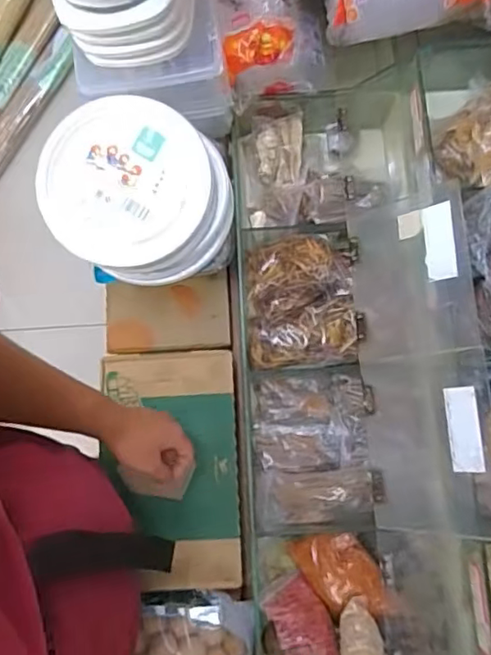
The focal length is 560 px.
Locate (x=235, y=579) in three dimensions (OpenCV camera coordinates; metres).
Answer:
(-0.014, 0.325, 0.748)

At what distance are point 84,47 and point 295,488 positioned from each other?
0.61 meters

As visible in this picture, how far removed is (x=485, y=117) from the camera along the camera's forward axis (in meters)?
0.69

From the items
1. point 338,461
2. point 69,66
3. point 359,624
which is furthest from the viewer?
point 69,66

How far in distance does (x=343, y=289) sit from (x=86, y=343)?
91.6 cm

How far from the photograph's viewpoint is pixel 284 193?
86.4cm

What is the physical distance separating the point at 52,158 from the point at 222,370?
363mm

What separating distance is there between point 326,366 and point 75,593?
460 millimetres

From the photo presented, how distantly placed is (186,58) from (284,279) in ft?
1.05

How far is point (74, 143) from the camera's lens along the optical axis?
704 mm

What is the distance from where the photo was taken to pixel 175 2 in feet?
2.03

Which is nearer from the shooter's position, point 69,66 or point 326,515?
point 326,515

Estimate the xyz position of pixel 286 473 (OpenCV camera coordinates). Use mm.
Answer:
(53, 191, 755)

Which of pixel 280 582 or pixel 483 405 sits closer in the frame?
pixel 483 405

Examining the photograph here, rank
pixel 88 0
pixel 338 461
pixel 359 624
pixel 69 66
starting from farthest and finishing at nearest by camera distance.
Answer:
pixel 69 66 > pixel 338 461 > pixel 359 624 > pixel 88 0

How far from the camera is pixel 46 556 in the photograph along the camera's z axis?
41.6cm

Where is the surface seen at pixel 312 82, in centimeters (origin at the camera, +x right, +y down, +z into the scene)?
(10.0, -36.8, 81.8)

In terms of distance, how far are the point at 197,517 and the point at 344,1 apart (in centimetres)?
66.1

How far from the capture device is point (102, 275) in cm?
81.7

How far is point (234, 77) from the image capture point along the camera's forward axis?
76.0 centimetres

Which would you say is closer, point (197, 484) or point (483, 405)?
point (483, 405)

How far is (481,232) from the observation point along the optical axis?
63.9cm

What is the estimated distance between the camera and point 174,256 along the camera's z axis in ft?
2.32
